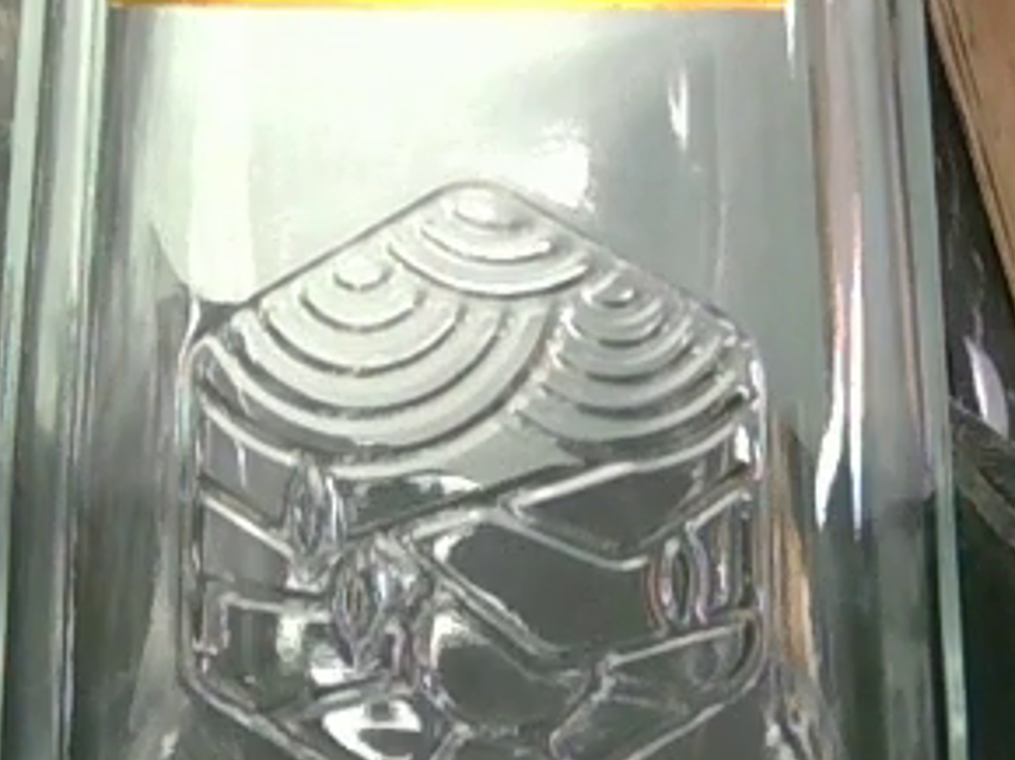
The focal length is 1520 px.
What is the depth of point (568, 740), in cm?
9.6
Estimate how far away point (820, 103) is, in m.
0.10
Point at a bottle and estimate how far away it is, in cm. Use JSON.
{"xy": [470, 639], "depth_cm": 9.6}
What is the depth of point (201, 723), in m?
0.10
